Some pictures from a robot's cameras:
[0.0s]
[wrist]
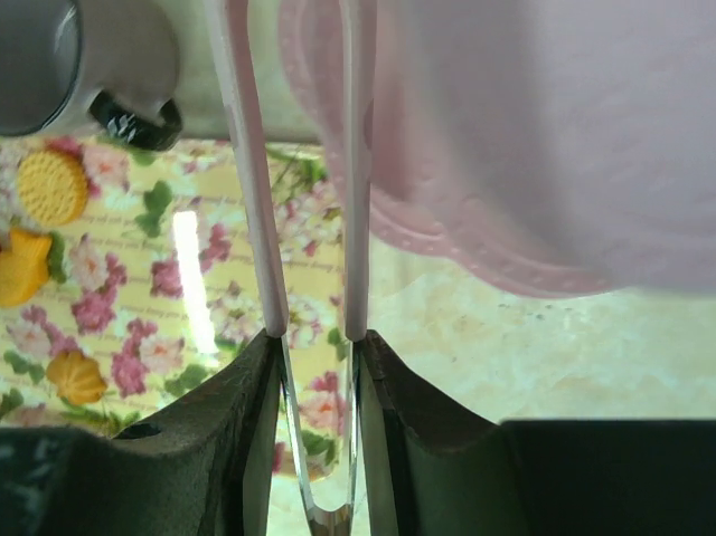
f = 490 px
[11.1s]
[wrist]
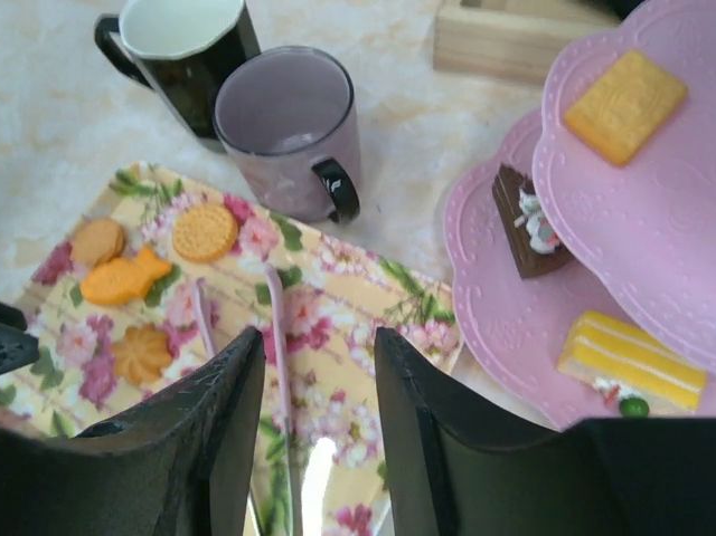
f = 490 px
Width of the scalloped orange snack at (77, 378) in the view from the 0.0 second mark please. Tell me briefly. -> Best guess: 4.4 cm.
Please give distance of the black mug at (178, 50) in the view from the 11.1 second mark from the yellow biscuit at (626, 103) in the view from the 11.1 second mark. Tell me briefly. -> Estimated: 24.3 cm.
